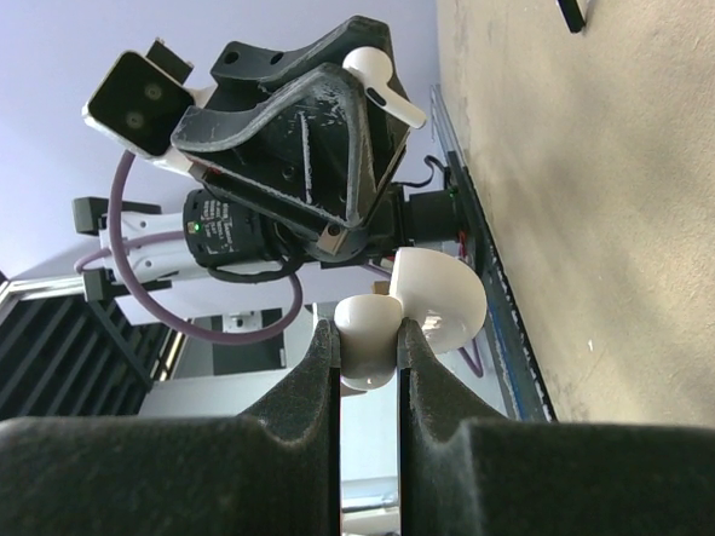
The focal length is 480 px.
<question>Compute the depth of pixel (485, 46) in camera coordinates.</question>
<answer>About 380mm from the camera.</answer>
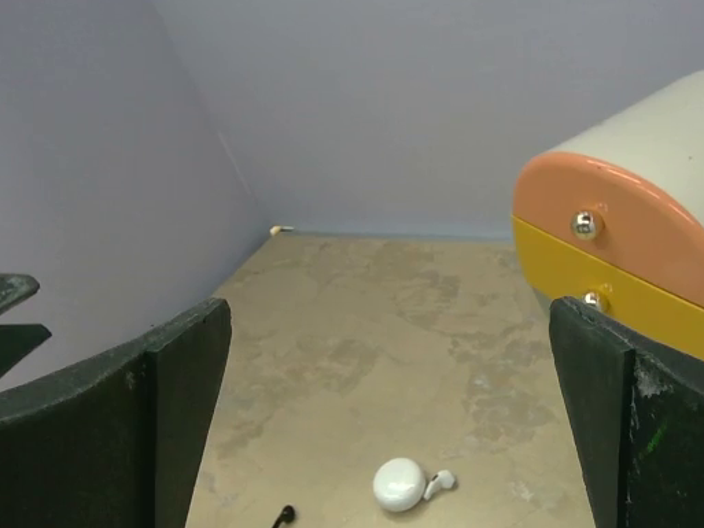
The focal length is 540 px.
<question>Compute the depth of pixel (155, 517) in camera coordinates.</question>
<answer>About 108mm from the camera.</answer>
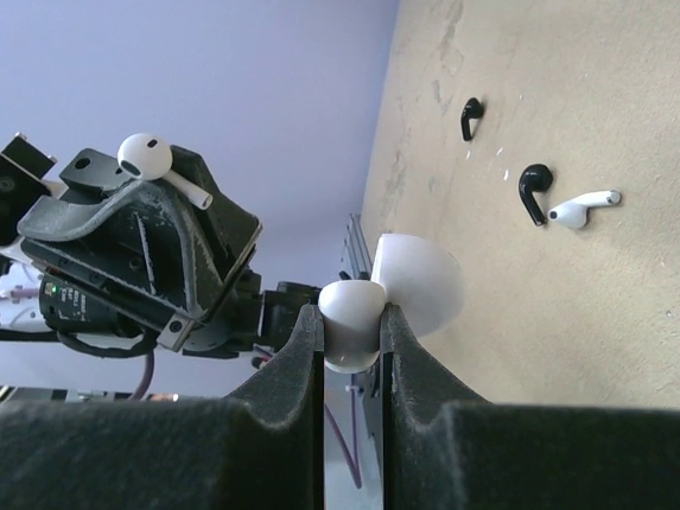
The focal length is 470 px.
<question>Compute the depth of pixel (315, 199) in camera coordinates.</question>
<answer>About 835mm from the camera.</answer>
